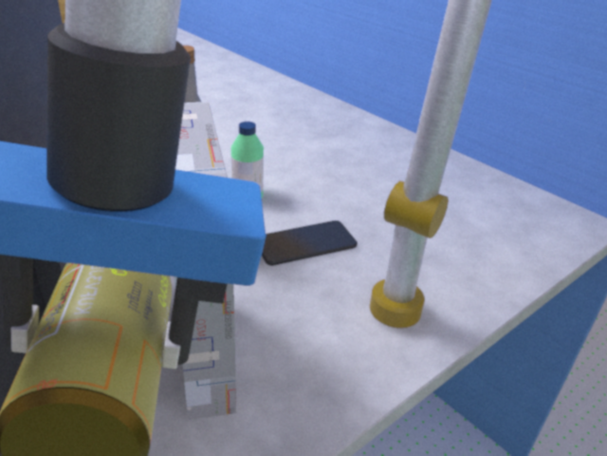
Range to the can near [90, 368]?
23.1 cm
What's the camera's distance to the phone near [306, 242]?
88.2 cm
Quick one: the bottle near [248, 155] nearer the lens than the point at [202, 336]? True or false?
false
Quick one: the point at [72, 189] nearer the lens than the point at [72, 334]? True or false?
true
